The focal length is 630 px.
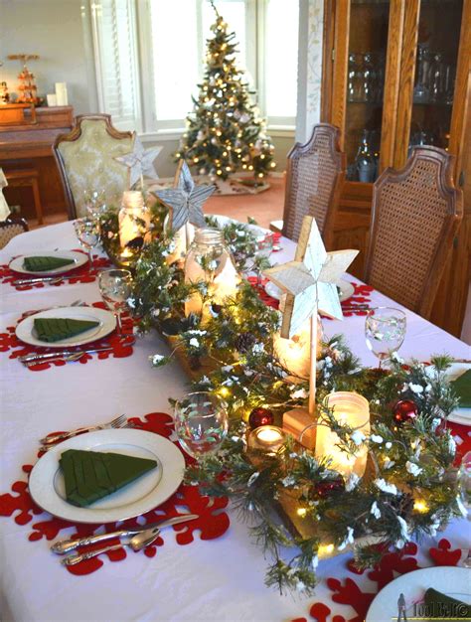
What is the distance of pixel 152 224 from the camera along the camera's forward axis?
2197 millimetres

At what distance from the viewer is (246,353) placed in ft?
3.92

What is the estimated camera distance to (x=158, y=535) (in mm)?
913

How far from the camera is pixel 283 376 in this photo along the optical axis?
1161 mm

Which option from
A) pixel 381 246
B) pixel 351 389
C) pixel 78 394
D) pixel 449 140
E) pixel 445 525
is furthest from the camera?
pixel 449 140

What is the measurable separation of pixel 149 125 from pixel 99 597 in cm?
668

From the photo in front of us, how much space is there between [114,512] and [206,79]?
6220 millimetres

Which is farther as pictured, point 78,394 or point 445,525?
point 78,394

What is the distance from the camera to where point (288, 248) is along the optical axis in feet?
7.64

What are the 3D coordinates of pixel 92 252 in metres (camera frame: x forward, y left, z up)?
(2.30, 0.52, 0.21)

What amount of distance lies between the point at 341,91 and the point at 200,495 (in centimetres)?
269

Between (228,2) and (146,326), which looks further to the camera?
(228,2)

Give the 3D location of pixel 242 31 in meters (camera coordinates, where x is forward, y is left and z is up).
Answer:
(7.20, -0.09, 3.20)

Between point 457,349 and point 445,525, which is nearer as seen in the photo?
point 445,525

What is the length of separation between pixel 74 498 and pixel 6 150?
16.4 feet

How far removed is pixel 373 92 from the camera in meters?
3.13

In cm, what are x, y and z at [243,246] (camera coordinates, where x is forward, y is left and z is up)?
(189, -3, 19)

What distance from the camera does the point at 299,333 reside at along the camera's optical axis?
119cm

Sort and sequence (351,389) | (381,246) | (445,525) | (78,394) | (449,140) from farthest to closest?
(449,140) > (381,246) > (78,394) > (351,389) > (445,525)

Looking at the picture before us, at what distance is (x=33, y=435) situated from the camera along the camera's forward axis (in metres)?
1.17

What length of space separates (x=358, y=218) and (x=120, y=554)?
8.81 ft

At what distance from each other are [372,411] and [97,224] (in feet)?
4.65

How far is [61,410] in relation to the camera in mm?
1256
